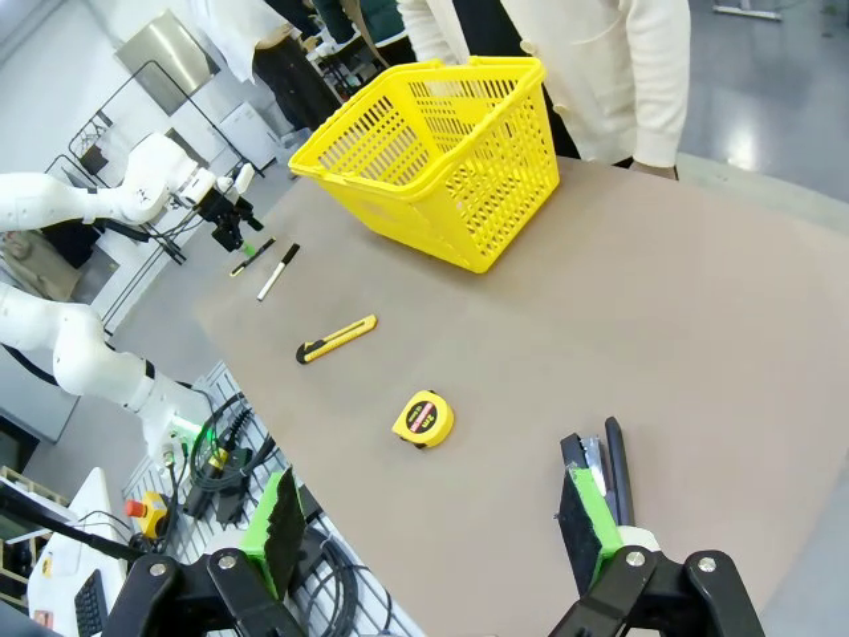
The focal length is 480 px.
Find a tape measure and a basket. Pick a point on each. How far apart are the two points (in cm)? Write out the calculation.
Tape measure: at (426, 421), depth ≈ 51.6 cm
Basket: at (449, 198), depth ≈ 50.2 cm
Gap in the image plane ≈ 24.1 cm
Depth gap = 51.6 − 50.2 = 1.4 cm
Total distance = √(gap in the image plane² + depth gap²) = √(24.1² + 1.4²) = 24.1 cm
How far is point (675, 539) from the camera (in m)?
0.340
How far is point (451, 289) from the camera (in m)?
0.641
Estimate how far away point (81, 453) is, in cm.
322.7
